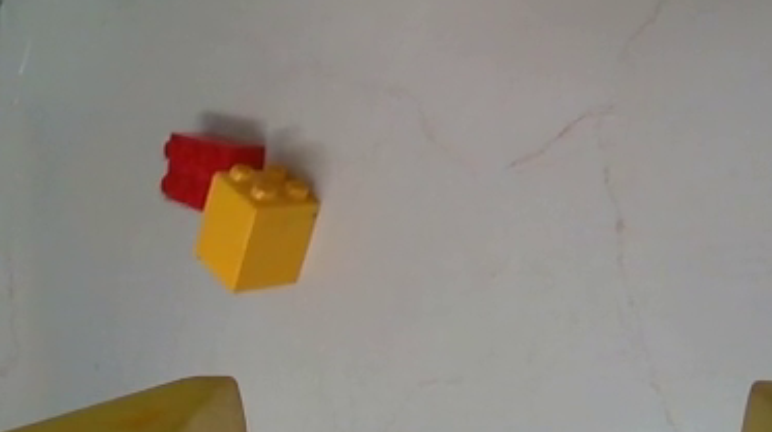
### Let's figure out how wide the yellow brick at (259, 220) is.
4.3 centimeters

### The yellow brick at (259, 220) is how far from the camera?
31.3 centimeters

